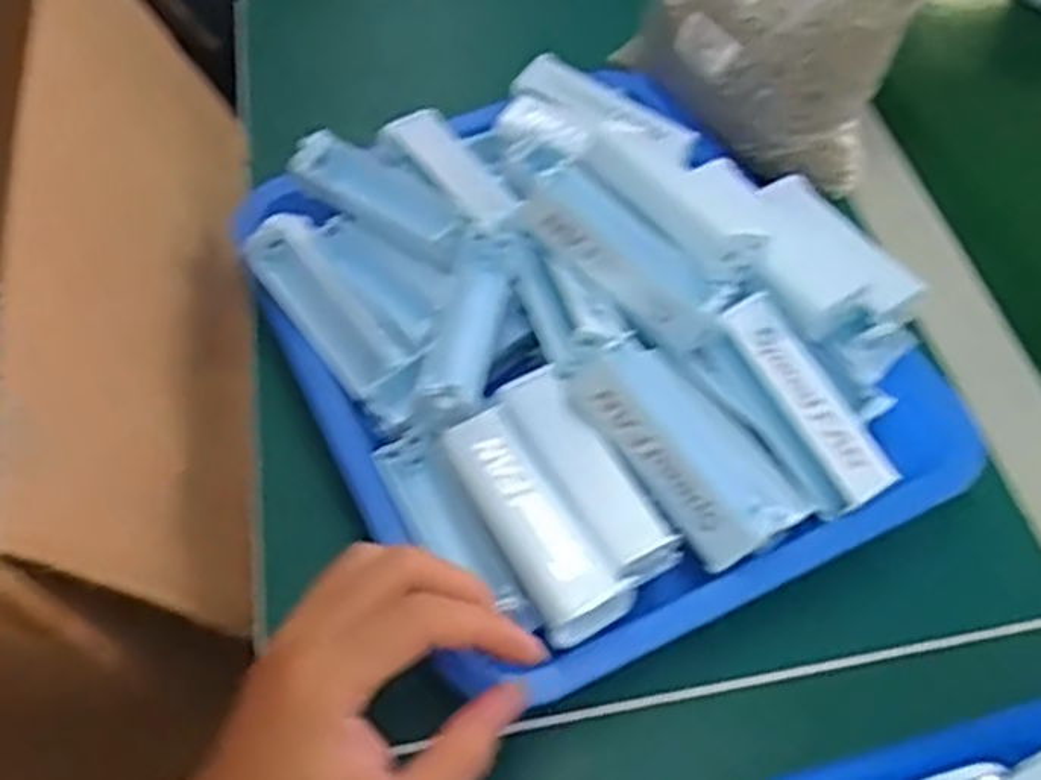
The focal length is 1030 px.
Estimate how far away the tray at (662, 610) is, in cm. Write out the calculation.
Edge pixels: (282, 173), (546, 701)
Actual size ≈ 28.5 cm
Size in the image = √((546 - 282)² + (701 - 173)²) = 590 px
Distance = focal length · actual size / size in the image = 1030 · 28.5 / 590 = 49.8 cm
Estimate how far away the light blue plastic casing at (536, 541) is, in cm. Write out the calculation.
Edge pixels: (479, 412), (600, 629)
Actual size ≈ 10.3 cm
Size in the image = √((600 - 479)² + (629 - 412)²) = 248 px
Distance = focal length · actual size / size in the image = 1030 · 10.3 / 248 = 42.8 cm
